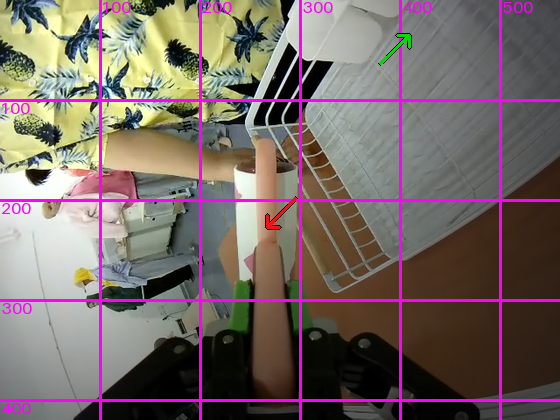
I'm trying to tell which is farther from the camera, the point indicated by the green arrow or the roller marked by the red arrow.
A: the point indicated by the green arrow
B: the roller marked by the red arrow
A: the point indicated by the green arrow
